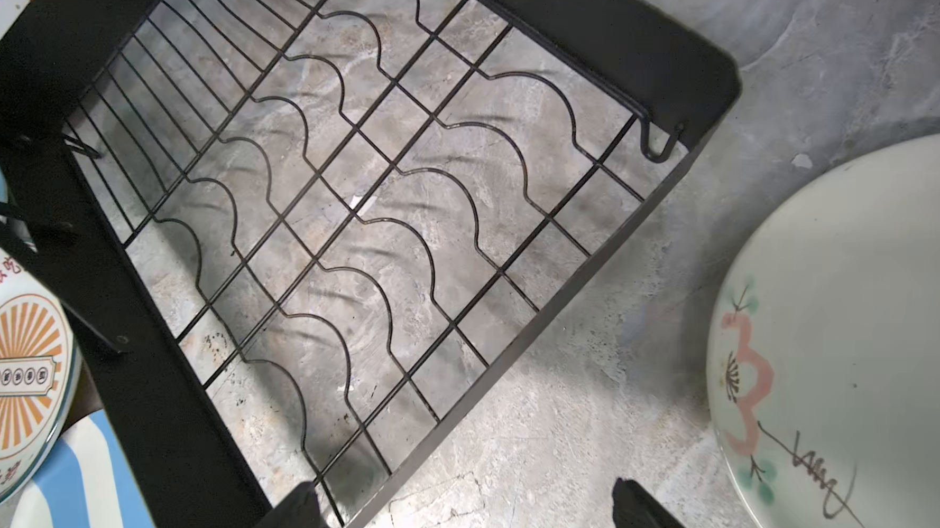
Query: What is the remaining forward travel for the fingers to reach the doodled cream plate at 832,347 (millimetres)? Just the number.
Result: 68
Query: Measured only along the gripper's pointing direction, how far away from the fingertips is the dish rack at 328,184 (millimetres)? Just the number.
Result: 178
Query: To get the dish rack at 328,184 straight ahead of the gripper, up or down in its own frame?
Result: up
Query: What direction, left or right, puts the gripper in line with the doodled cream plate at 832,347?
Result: right
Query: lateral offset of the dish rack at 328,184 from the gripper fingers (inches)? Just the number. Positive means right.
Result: -3.4
